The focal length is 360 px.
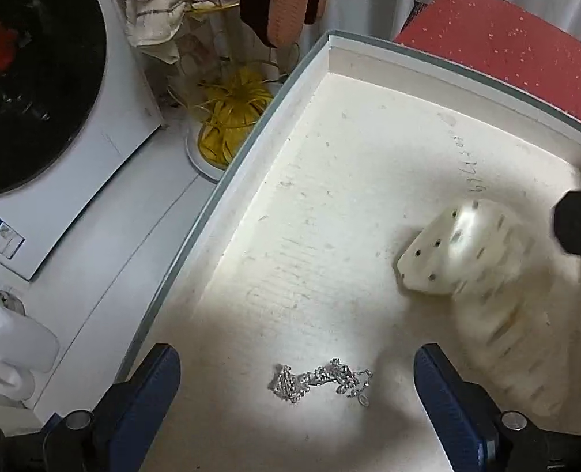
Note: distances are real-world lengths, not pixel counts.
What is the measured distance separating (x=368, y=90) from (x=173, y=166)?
2.626ft

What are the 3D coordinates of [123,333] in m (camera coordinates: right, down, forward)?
(-0.380, 0.216, 0.722)

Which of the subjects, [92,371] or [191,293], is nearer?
[191,293]

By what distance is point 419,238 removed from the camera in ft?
0.478

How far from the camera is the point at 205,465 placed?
124 mm

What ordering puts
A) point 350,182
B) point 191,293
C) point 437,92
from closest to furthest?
point 191,293 < point 350,182 < point 437,92

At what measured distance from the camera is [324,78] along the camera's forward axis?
0.227 meters

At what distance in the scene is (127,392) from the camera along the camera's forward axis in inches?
3.09

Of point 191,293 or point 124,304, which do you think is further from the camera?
point 124,304

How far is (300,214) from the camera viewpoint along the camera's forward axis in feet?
0.583

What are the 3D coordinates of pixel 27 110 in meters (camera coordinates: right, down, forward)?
(-0.531, -0.262, 0.544)

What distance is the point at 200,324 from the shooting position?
0.154m

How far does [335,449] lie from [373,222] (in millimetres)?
108

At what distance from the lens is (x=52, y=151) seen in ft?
2.138

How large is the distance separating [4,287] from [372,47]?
3.160ft

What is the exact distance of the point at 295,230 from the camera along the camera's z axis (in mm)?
173

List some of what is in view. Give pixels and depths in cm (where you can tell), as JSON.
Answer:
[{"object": "shallow white box", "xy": [476, 87], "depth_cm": 19.1}, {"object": "cream hair tie", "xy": [482, 274]}, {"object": "silver chain", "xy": [321, 377]}]

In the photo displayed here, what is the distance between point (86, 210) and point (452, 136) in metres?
0.945
